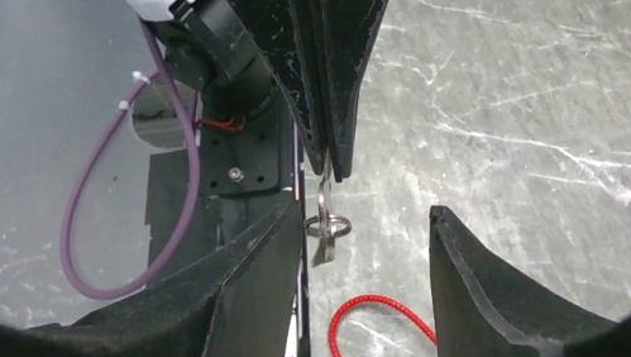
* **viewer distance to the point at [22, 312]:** 463 millimetres
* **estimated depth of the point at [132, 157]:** 506 millimetres
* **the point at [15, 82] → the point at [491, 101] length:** 457 millimetres
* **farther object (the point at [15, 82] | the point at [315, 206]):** The point at [15, 82]
